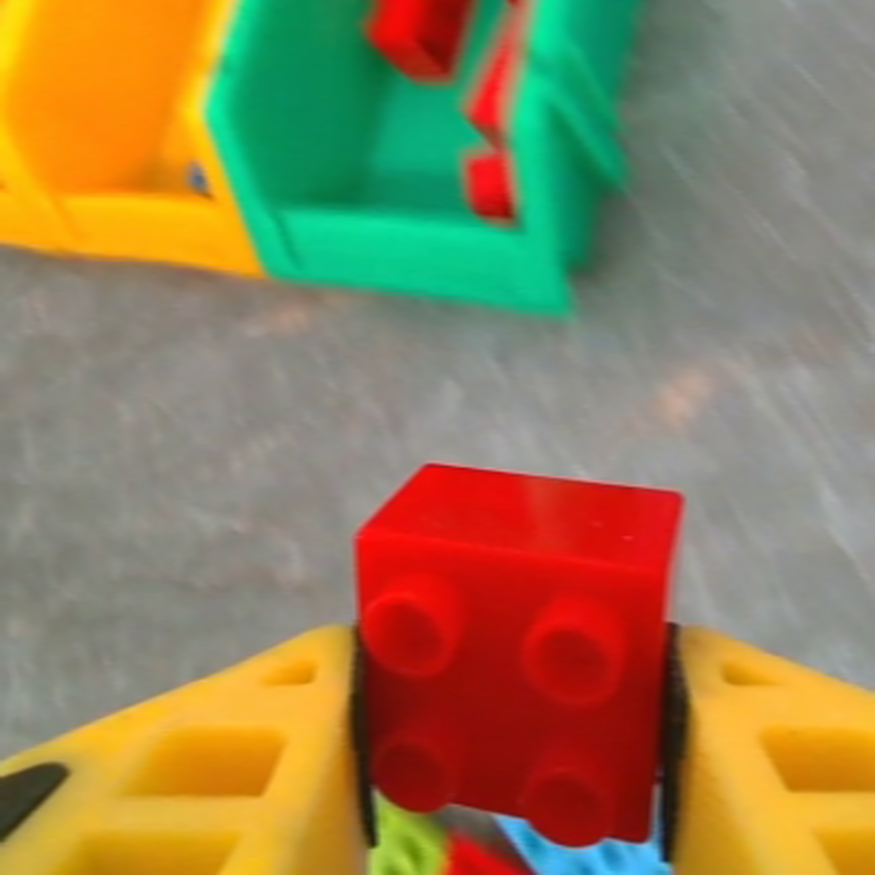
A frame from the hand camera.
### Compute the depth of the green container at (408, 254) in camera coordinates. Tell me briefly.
Estimated at 270 millimetres.

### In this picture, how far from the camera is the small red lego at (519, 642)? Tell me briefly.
The small red lego at (519, 642) sits about 81 millimetres away.

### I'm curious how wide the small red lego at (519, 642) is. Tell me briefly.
It measures about 29 millimetres.

